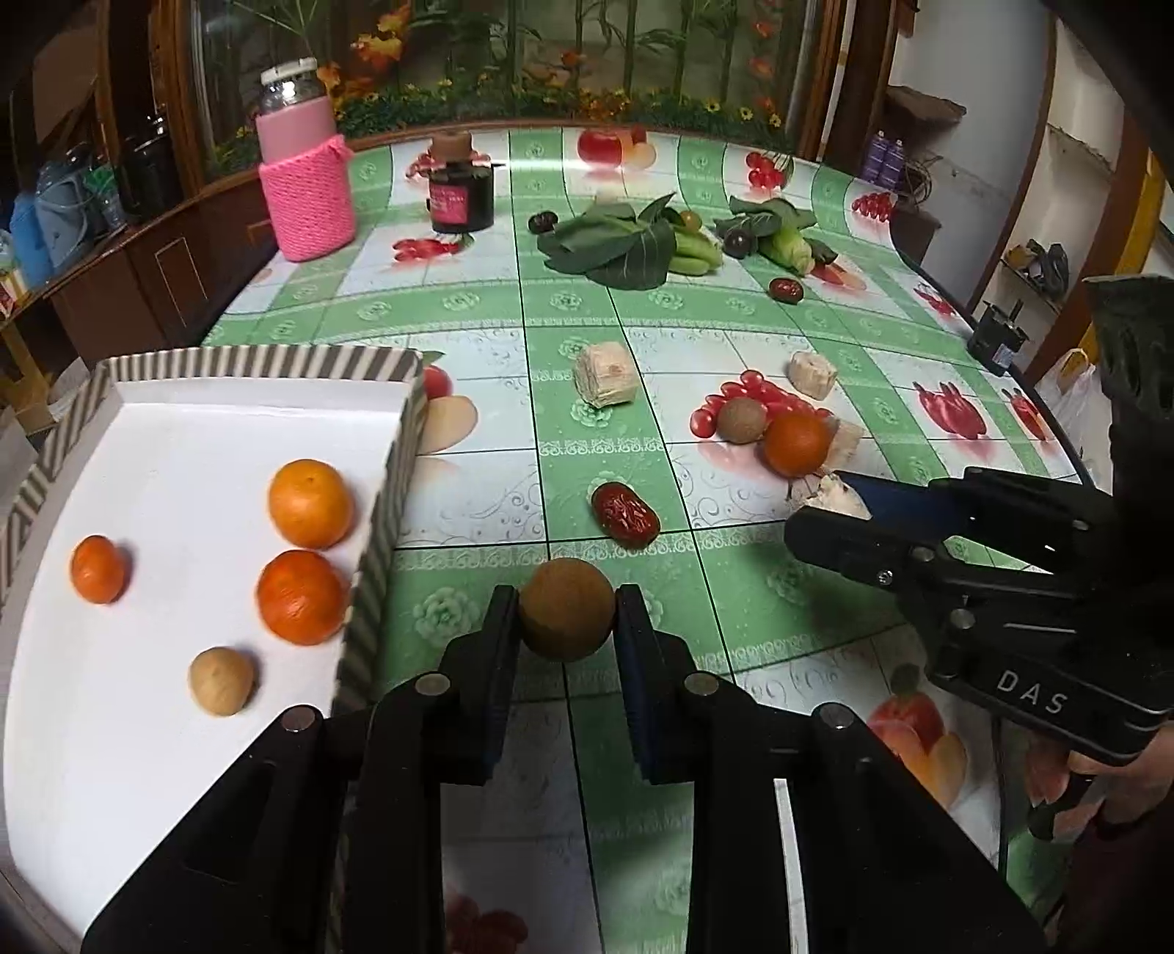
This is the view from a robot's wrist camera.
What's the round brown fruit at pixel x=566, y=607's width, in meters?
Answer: I'd put it at 0.024 m.
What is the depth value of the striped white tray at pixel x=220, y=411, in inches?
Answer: The depth is 7.3 in.
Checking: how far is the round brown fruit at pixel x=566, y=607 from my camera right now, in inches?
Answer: 4.1 in, roughly.
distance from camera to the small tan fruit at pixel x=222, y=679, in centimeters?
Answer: 10.1 cm, roughly.
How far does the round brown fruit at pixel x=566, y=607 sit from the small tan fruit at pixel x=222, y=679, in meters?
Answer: 0.112 m or so.
